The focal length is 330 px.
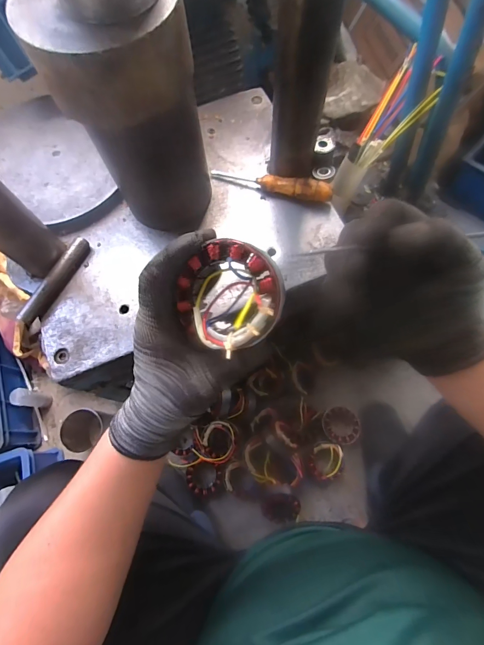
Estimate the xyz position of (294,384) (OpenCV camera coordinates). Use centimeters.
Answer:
(12.3, 14.4, 76.9)

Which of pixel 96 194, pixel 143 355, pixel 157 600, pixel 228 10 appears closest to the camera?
pixel 143 355

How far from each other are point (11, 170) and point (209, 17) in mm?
442

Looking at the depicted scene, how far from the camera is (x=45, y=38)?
0.264 metres

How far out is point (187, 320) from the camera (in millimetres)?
267

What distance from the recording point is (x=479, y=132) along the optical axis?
0.963 m

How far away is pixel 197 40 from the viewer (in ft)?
1.974

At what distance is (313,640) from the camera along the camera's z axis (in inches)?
10.42

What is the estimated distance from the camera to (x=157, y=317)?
0.250m

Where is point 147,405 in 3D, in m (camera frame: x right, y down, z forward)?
(-0.077, 0.068, 0.268)

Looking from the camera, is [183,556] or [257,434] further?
[257,434]

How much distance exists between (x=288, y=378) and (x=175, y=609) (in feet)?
1.553

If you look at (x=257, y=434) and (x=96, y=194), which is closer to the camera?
(x=96, y=194)

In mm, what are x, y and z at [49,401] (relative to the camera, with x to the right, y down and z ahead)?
(-496, 202, 848)

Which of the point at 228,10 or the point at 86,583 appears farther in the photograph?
the point at 228,10

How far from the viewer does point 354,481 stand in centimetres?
75.9

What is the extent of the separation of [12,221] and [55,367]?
185mm

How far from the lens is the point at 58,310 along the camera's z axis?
0.460 metres

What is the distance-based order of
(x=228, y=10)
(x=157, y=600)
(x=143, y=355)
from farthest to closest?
1. (x=228, y=10)
2. (x=157, y=600)
3. (x=143, y=355)

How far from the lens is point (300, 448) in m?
0.768

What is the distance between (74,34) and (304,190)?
0.319 metres

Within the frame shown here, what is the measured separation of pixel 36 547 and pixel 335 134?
0.724 metres

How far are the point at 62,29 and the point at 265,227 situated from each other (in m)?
0.309
